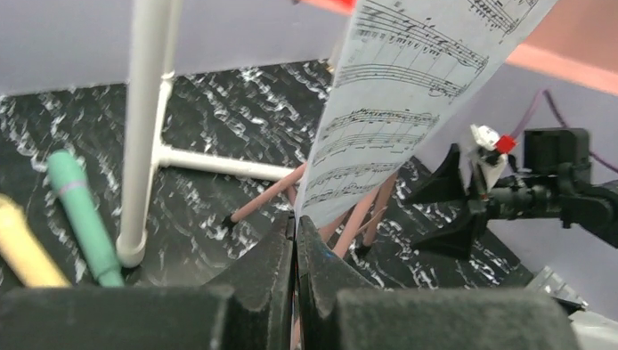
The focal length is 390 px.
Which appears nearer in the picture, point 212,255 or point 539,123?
point 212,255

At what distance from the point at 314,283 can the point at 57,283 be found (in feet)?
1.547

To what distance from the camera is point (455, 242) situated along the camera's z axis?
0.516m

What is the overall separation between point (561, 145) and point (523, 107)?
0.311m

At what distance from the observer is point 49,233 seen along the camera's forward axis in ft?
1.632

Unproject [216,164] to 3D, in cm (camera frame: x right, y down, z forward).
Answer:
(-15.7, -1.8, 65.2)

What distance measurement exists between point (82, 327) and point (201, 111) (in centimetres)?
77.3

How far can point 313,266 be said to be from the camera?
9.1 centimetres

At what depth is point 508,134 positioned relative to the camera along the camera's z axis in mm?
786

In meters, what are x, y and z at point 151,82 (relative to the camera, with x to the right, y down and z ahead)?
(-0.126, -0.074, 0.304)

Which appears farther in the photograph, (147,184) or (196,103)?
(196,103)

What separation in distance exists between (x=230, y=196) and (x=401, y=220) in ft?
1.093

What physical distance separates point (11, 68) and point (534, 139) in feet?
2.579

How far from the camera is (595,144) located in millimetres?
684

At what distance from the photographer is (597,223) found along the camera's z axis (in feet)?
1.449

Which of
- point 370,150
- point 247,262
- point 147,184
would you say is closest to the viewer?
point 247,262

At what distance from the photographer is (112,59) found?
698mm

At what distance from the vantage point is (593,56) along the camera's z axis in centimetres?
28.0

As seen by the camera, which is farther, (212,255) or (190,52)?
(190,52)

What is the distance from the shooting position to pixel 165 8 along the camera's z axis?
26.5 cm

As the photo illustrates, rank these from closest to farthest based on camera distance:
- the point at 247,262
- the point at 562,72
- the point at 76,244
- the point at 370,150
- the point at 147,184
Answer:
the point at 247,262 → the point at 370,150 → the point at 562,72 → the point at 147,184 → the point at 76,244

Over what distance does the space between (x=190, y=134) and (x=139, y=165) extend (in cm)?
35.3

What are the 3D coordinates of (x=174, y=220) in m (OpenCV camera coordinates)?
(-0.203, 0.069, 0.578)
